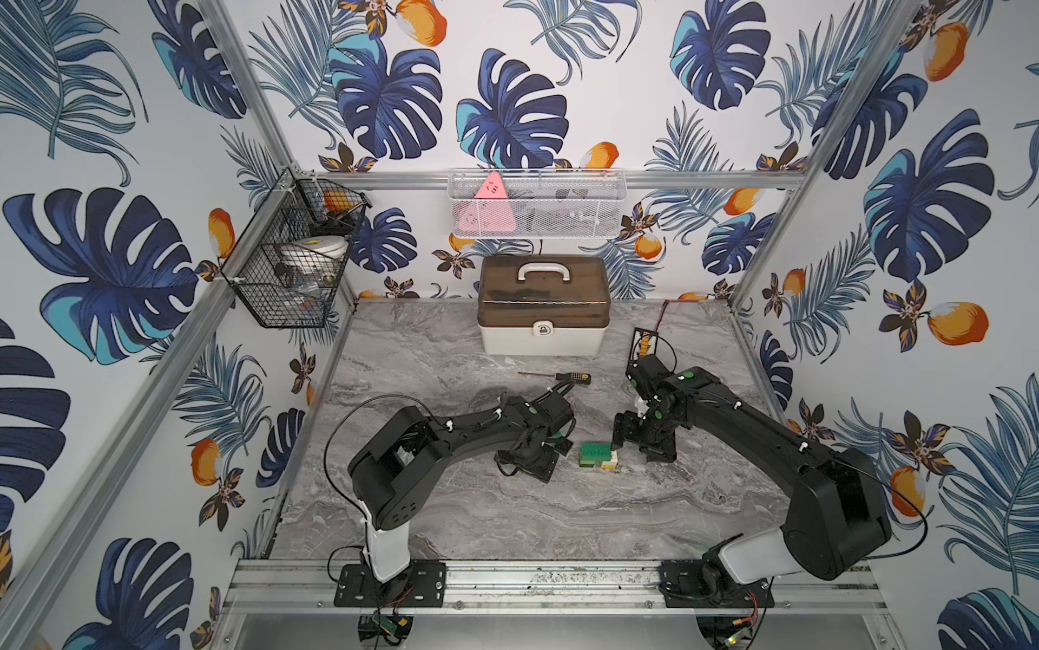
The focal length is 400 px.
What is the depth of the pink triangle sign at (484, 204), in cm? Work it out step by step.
Actual span: about 12.2 cm
Edge pixels: (484, 176), (484, 232)
Span in the image = 232 - 176 = 56 px
Depth = focal length * actual span / span in the image = 400 * 12.2 / 56 = 87.1 cm
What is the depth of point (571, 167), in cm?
94.4
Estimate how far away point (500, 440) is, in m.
0.607
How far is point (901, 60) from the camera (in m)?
0.729
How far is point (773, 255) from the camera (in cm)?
109.9
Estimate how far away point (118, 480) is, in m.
0.510
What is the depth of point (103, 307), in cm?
53.1
